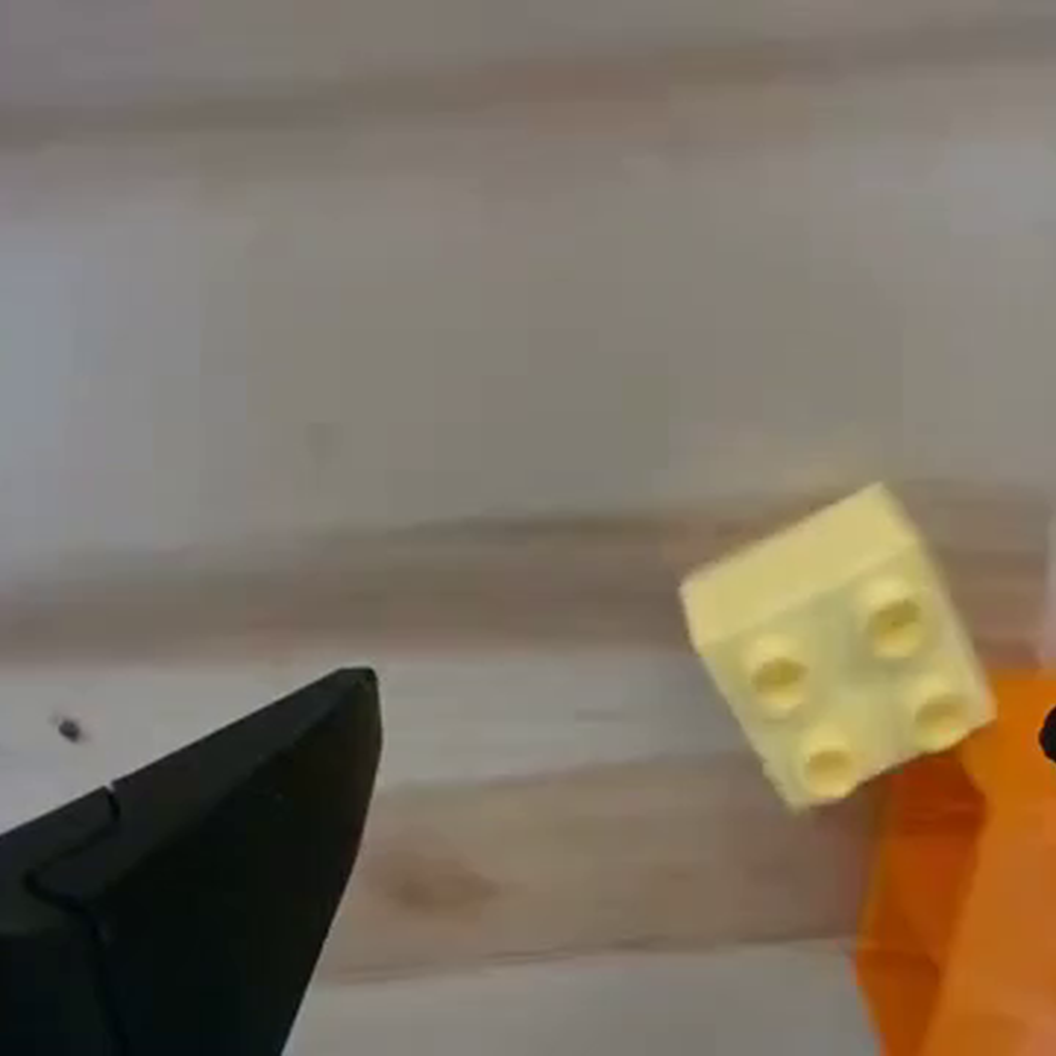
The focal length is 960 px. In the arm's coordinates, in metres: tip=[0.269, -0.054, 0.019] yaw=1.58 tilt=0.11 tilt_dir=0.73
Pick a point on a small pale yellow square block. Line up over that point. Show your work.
Small pale yellow square block: at (828, 632)
Spot straight below the gripper: (705, 653)
Offset right in the picture ~ 0.015 m
Offset up in the picture ~ 0.003 m
Picture right, in the arm's axes = (cos(yaw), sin(yaw)) = (cos(1.58), sin(1.58)) = (-0.009, 1.000)
Picture up, in the arm's axes = (-sin(yaw), cos(yaw)) = (-1.000, -0.009)
Move = offset right * picture right + offset up * picture up = 0.015 * (-0.009, 1.000) + 0.003 * (-1.000, -0.009) = (-0.003, 0.015) m
New position = tip + move = (0.269, -0.054) + (-0.003, 0.015) = (0.266, -0.039) m
Length of the move = sqrt((-0.003)**2 + 0.015**2) = 0.015 m
Lined up already (within 0.02 m)? 0.015 < 0.02, so yes
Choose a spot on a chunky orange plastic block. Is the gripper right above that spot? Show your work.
Chunky orange plastic block: at (995, 963)
Spot straight below the gripper: (705, 653)
Offset right in the picture ~ 0.039 m
Offset up in the picture ~ -0.043 m
Picture right, in the arm's axes = (cos(yaw), sin(yaw)) = (cos(1.58), sin(1.58)) = (-0.009, 1.000)
Picture up, in the arm's axes = (-sin(yaw), cos(yaw)) = (-1.000, -0.009)
Move = offset right * picture right + offset up * picture up = 0.039 * (-0.009, 1.000) + (-0.043) * (-1.000, -0.009) = (0.043, 0.039) m
New position = tip + move = (0.269, -0.054) + (0.043, 0.039) = (0.312, -0.015) m
Length of the move = sqrt(0.043**2 + 0.039**2) = 0.058 m
Lined up (within 0.02 m)? 0.058 >= 0.02, so no
